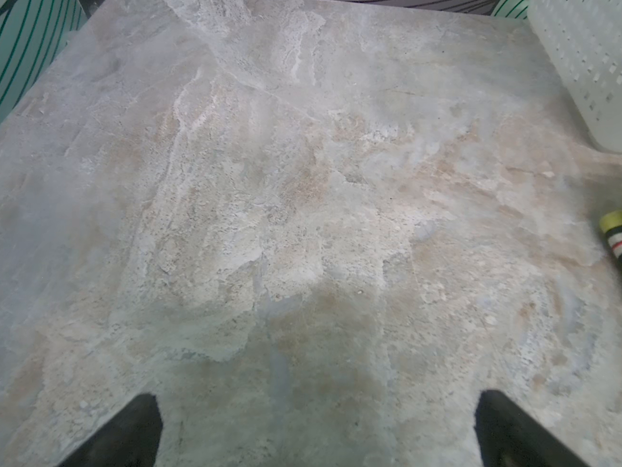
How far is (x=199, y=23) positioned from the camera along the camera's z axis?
302mm

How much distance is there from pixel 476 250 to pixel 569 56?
0.19 metres

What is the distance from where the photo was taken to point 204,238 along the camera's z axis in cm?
18.7

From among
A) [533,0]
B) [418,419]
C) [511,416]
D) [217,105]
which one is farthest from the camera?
[533,0]

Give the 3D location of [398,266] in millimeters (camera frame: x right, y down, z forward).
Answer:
(50, 18, 182)

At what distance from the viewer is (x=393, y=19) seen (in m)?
0.32

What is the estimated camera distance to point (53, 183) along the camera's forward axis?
20.4cm

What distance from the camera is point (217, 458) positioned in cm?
13.7

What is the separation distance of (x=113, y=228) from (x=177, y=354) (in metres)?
0.08

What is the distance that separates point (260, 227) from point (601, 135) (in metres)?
0.24

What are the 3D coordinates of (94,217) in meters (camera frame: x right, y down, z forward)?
(-0.127, -0.009, 0.192)

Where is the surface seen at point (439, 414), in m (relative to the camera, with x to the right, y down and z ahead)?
(0.058, 0.076, 0.147)

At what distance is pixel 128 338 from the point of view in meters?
0.16

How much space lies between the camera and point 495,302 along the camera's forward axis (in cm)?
17.3

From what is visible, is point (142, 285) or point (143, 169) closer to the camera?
point (142, 285)

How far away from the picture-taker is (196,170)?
21.1cm

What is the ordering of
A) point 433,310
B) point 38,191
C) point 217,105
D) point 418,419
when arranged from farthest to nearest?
1. point 217,105
2. point 38,191
3. point 433,310
4. point 418,419

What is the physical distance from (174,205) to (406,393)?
16.1 cm

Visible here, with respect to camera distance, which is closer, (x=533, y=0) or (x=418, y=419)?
(x=418, y=419)

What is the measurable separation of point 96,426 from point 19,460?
0.094 ft

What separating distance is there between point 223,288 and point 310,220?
0.06m

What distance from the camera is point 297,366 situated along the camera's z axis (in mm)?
155
